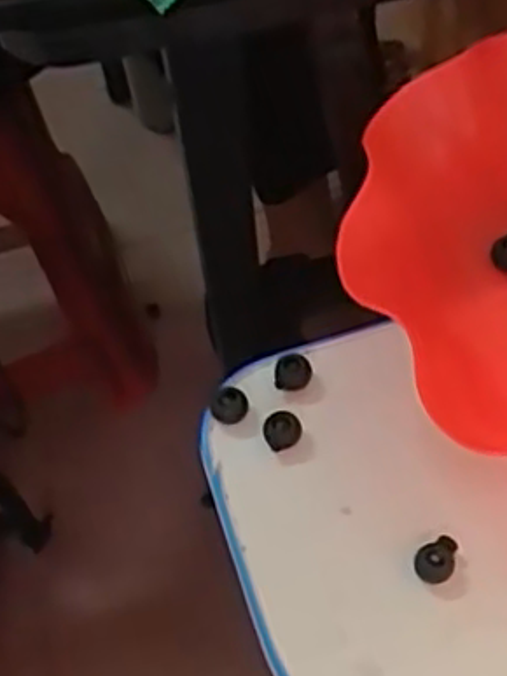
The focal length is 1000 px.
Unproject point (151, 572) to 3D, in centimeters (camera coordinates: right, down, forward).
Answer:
(-11.0, 25.6, 108.4)

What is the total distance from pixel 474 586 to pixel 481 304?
0.135 metres

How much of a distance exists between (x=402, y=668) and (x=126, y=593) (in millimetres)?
755

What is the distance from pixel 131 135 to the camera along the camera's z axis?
1394 mm

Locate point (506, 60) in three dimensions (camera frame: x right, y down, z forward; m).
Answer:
(0.115, -0.124, 0.456)

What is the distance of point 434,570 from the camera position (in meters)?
0.372

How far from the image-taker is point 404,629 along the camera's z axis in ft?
1.214

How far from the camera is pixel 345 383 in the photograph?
0.431 metres

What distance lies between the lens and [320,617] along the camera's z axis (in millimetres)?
377

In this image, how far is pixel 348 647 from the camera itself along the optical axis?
37.0 cm

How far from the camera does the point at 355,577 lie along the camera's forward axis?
0.382m

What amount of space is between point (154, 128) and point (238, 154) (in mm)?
739

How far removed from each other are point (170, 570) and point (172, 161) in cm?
58.1

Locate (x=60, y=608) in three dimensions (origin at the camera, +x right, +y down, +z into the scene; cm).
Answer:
(-20.5, 29.2, 107.3)

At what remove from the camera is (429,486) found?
39.3 centimetres

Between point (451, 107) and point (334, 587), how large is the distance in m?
0.220

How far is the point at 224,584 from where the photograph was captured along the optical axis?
41.64 inches

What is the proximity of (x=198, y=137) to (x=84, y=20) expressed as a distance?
0.310 m
